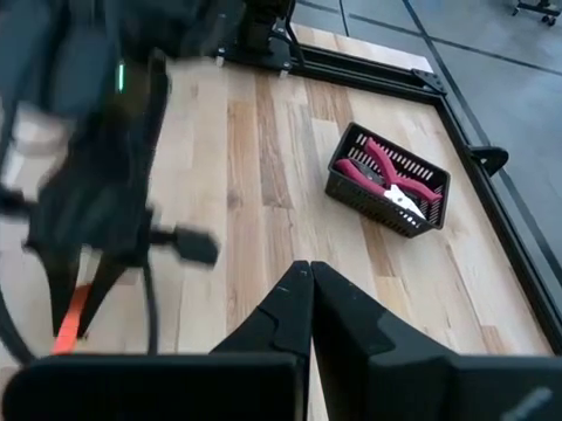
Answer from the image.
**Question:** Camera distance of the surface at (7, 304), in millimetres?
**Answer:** The estimated depth of the surface at (7, 304) from the camera is 314 mm.

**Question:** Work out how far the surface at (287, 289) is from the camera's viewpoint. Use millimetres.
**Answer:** In this image, the depth of the surface at (287, 289) is roughly 85 mm.

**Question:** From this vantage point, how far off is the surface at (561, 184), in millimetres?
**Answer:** The surface at (561, 184) has a depth from the camera of 2512 mm.

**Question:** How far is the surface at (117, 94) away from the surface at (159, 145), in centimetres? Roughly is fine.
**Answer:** The estimated distance from the surface at (159, 145) to the surface at (117, 94) is 27 cm.

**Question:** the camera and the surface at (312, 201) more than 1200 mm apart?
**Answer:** No.

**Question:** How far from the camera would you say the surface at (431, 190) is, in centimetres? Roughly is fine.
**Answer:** Along the camera's viewing axis, the surface at (431, 190) is 53 cm out.

